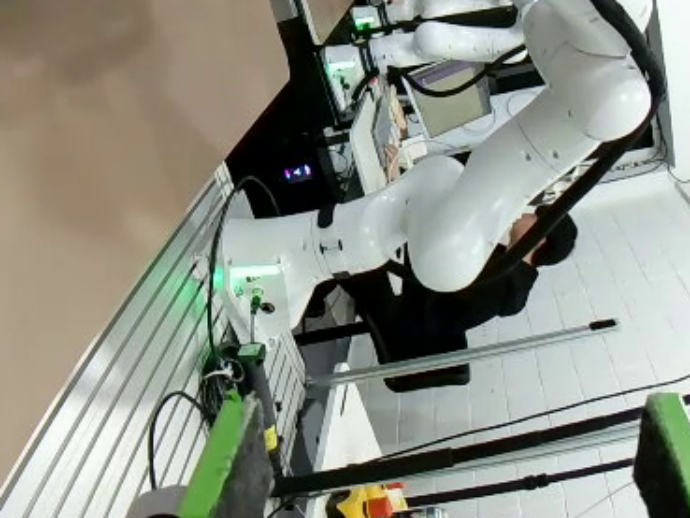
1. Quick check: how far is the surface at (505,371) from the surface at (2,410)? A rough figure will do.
~119 inches.
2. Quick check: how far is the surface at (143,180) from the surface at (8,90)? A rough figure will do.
~7 inches.
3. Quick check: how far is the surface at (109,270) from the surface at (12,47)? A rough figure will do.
~7 inches.
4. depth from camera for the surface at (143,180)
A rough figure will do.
~22 inches.
